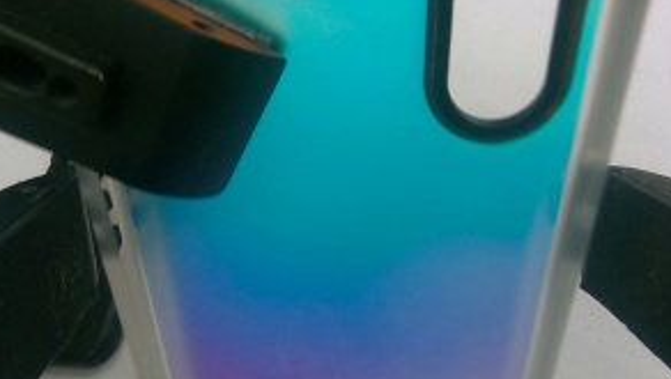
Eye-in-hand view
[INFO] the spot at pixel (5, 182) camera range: 28.4 centimetres.
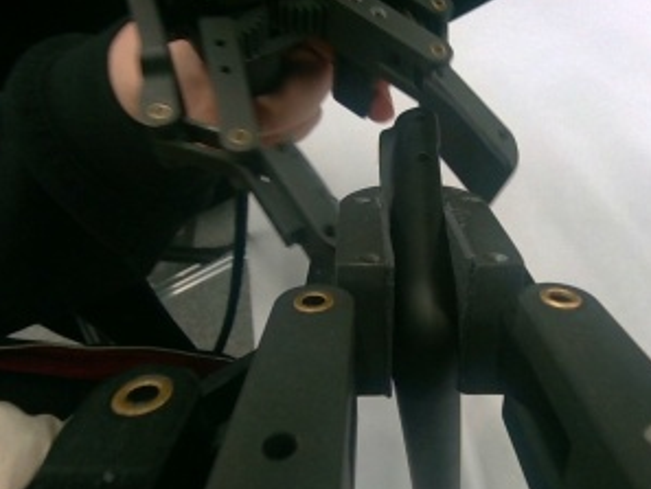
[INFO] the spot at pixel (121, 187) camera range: 27.0 centimetres.
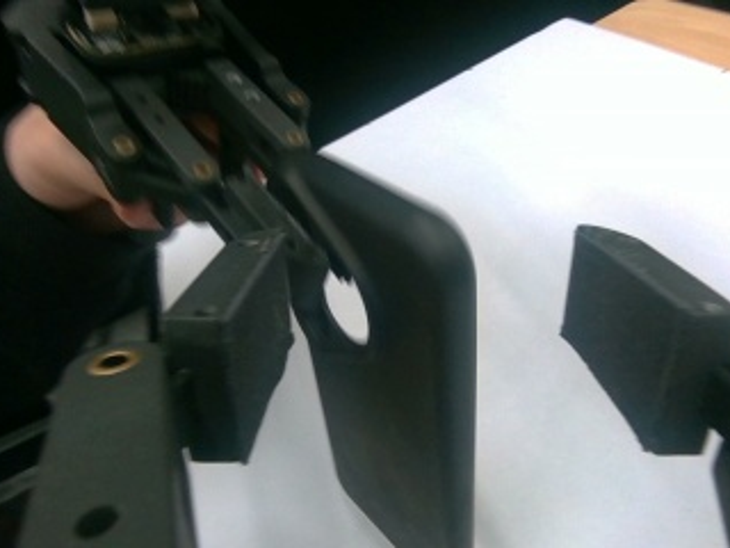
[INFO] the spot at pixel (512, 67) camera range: 49.5 centimetres.
